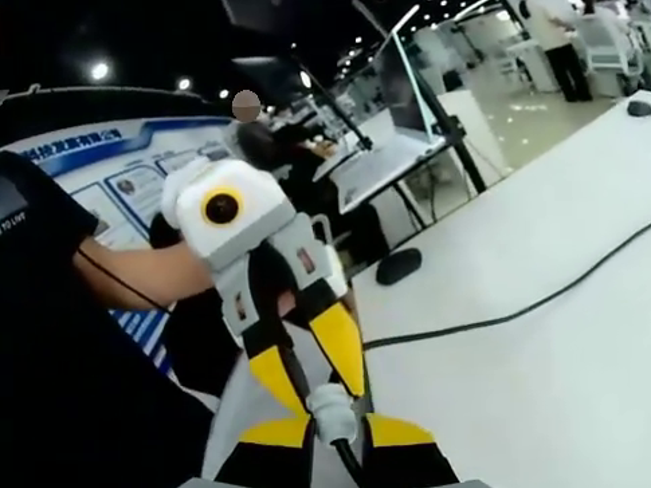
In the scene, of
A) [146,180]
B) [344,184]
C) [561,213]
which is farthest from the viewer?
[146,180]

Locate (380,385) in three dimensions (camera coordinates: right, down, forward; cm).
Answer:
(7.7, 19.3, 35.0)

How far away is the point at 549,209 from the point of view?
1.244ft

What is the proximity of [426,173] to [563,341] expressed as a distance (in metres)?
2.659

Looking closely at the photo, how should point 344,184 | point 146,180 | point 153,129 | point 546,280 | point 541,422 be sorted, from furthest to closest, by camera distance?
point 153,129
point 146,180
point 344,184
point 546,280
point 541,422

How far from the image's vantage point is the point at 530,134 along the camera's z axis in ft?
7.068

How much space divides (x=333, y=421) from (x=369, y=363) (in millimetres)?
319

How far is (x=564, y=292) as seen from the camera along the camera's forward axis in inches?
10.24

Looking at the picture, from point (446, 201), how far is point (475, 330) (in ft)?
6.797

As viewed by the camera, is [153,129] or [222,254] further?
[153,129]

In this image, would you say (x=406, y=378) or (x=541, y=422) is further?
(x=406, y=378)

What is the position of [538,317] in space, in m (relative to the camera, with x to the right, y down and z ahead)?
(0.261, 0.080, 0.267)

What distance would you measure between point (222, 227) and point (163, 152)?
263.4 cm

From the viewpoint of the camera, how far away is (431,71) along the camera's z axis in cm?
409.6

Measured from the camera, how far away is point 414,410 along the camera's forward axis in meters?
0.285

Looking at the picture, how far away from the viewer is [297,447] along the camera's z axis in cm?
7.0

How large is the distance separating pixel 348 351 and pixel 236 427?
22.5 cm

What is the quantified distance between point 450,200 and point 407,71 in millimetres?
1890

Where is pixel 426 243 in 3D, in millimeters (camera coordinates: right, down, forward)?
(205, -5, 554)

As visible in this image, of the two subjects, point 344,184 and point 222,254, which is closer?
point 222,254

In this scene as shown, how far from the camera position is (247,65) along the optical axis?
1.071m

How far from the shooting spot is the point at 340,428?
101 millimetres

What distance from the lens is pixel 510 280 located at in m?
0.341
